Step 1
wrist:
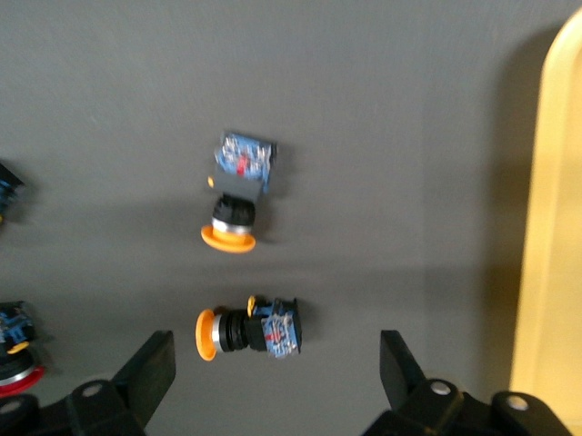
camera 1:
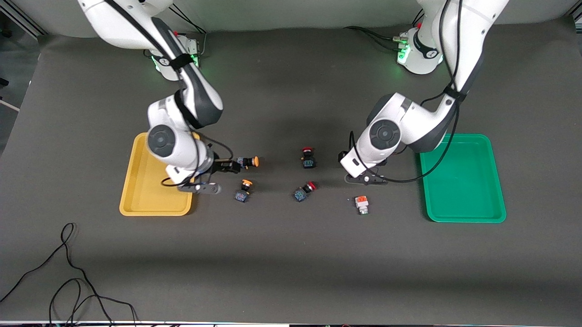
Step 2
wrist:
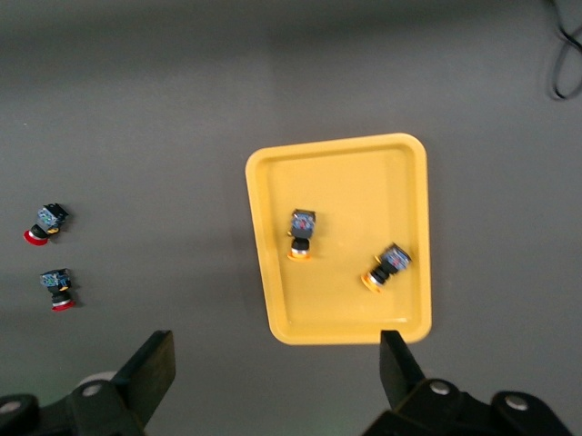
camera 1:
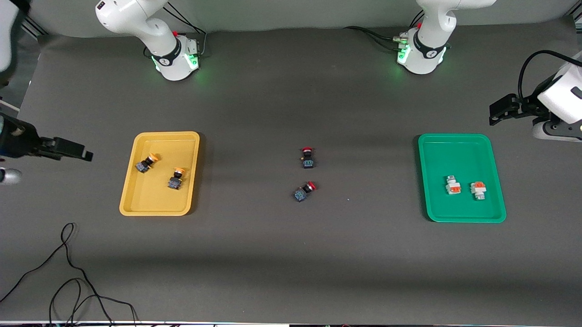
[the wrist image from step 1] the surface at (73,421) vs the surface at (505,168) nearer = the surface at (73,421)
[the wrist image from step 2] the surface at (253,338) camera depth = 25.5 inches
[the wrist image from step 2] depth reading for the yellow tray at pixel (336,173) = 21.5 inches
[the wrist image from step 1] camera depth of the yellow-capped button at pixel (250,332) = 10.4 inches
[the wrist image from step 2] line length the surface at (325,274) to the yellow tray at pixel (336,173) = 6.6 inches
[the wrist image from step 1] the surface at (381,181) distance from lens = 9.8 inches
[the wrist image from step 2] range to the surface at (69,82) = 22.9 inches
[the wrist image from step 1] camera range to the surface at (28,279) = 11.9 inches
